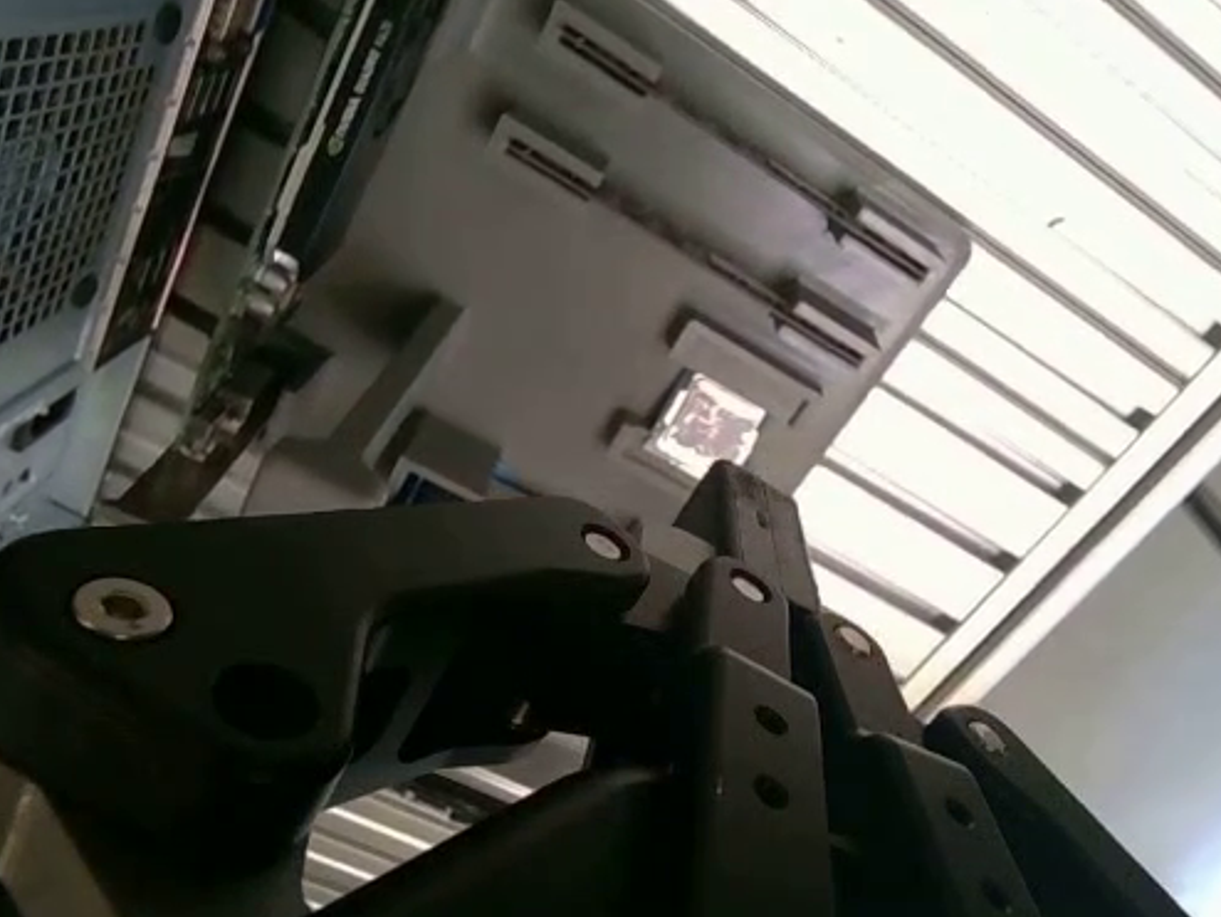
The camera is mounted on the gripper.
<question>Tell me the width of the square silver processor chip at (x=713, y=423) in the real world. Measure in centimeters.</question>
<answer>The square silver processor chip at (x=713, y=423): about 3.7 cm.</answer>
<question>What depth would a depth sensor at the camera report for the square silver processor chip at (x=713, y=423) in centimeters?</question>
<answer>It's about 36.5 cm away.</answer>
